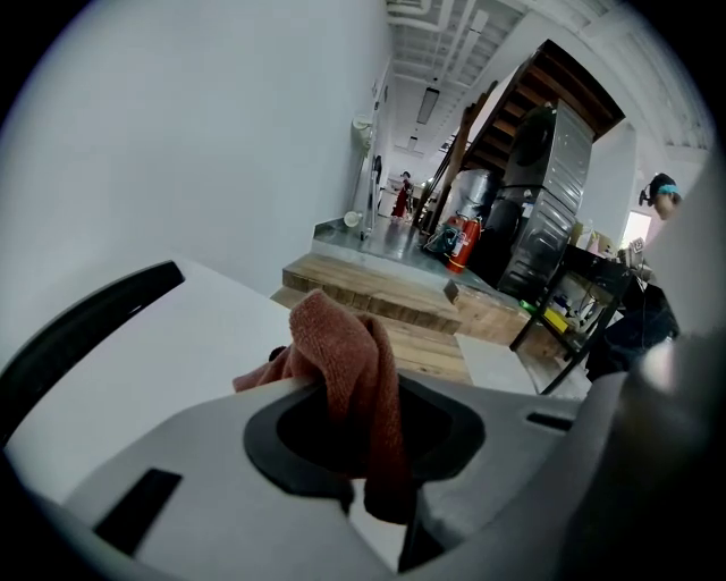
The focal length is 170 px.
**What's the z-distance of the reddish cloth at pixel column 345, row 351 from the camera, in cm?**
approximately 8.3 cm

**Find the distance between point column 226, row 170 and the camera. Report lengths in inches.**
approximately 13.7 in

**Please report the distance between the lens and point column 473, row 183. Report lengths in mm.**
approximately 1523 mm

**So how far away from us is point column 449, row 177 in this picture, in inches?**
approximately 87.8 in

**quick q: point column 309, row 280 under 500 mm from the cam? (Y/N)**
N

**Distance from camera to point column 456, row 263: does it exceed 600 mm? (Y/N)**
Y

